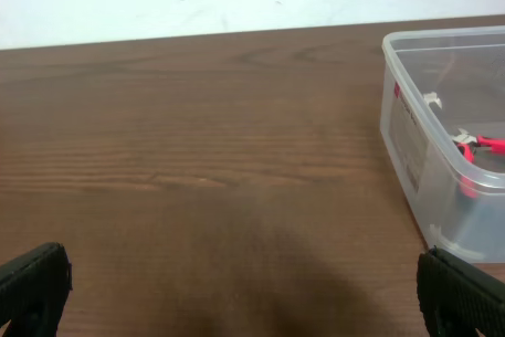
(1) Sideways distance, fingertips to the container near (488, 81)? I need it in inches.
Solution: 9.2 inches to the right
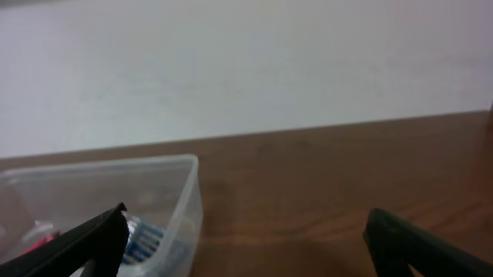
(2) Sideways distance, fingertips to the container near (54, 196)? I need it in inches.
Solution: 11.7 inches to the left
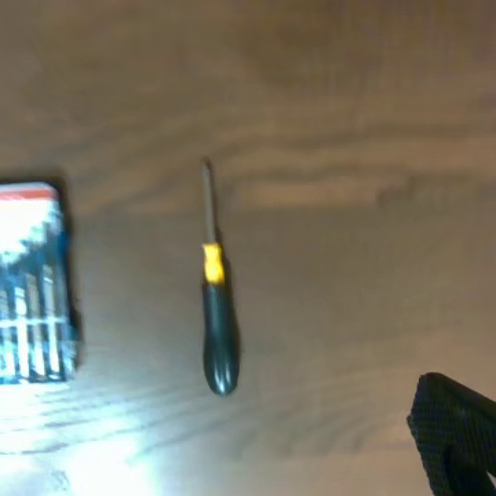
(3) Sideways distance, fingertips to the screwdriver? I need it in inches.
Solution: 0.6 inches to the right
